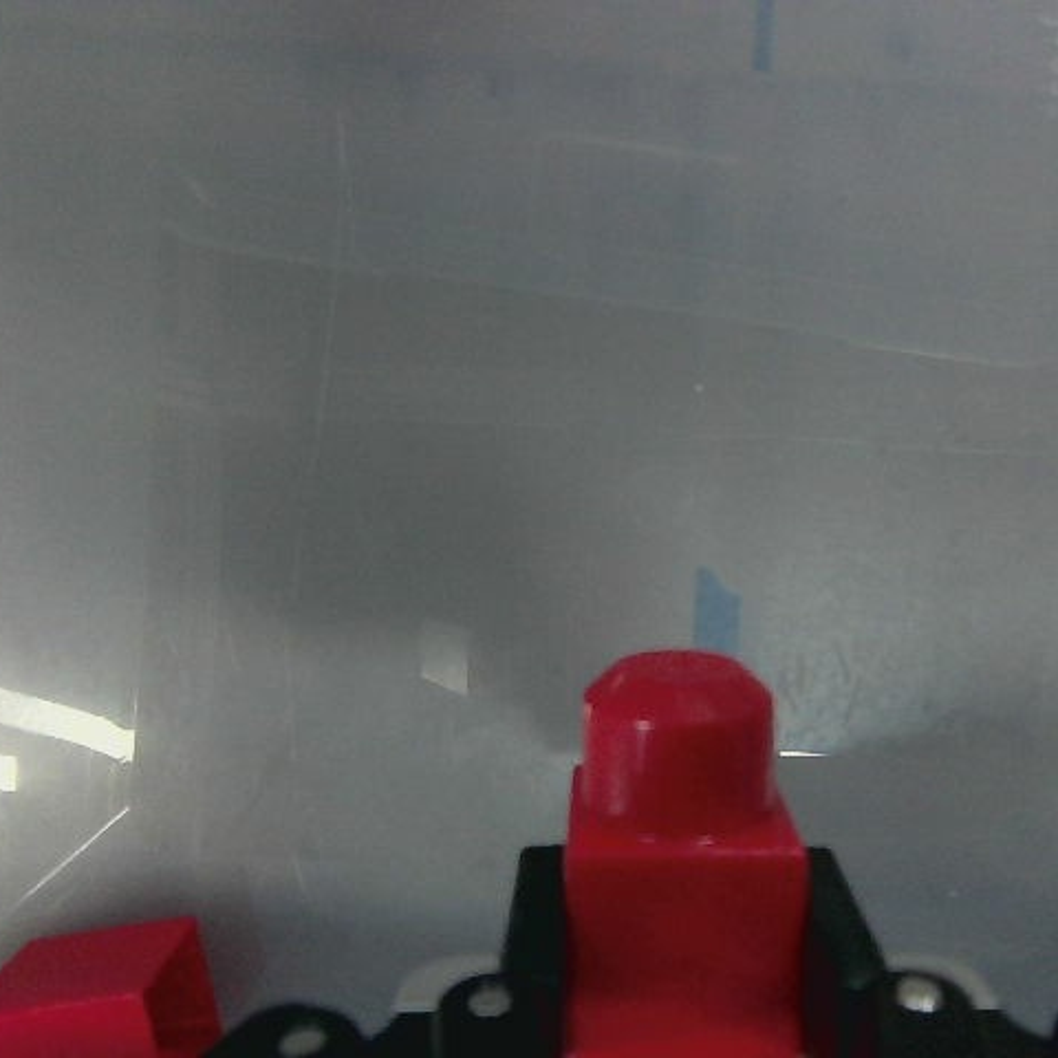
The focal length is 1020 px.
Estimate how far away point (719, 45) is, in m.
0.21
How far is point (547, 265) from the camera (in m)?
0.21
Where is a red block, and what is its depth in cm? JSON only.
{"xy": [686, 858], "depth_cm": 14.1}
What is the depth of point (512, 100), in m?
0.21
